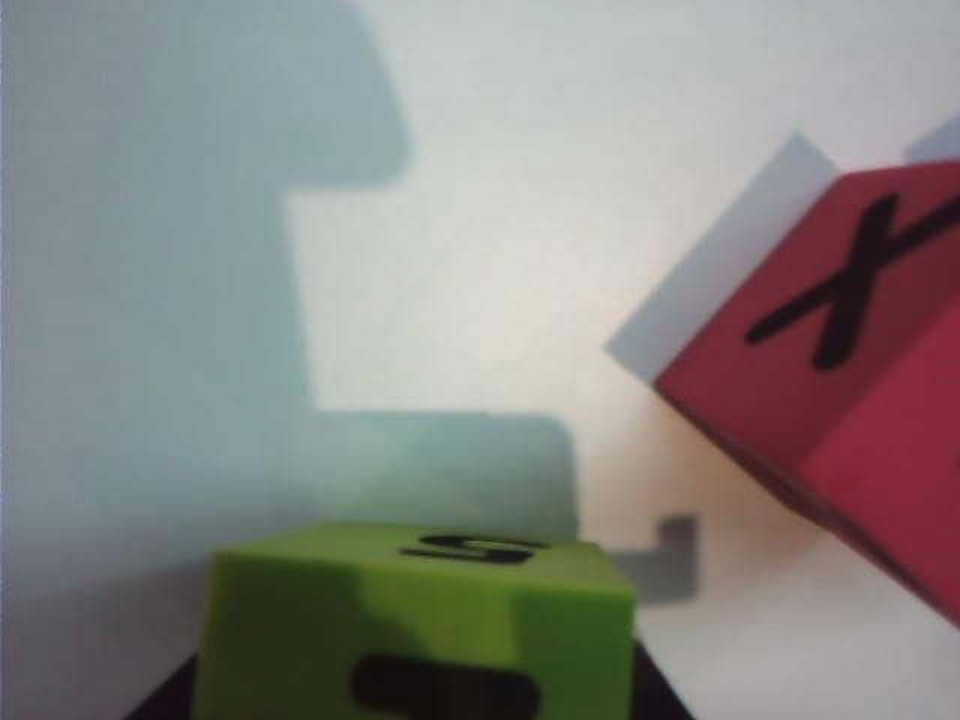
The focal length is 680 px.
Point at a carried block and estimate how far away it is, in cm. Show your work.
Pixel: (338, 621)
Edge pixels: (207, 621), (632, 621)
Span in pixels = 632 - 207 = 425 px
Actual span ~ 4.7 cm
Distance = focal length * actual span / span in pixels = 680 * 4.7 / 425 = 7.5 cm
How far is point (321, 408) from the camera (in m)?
0.123
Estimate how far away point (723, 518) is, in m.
0.136
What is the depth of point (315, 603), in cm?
7.5
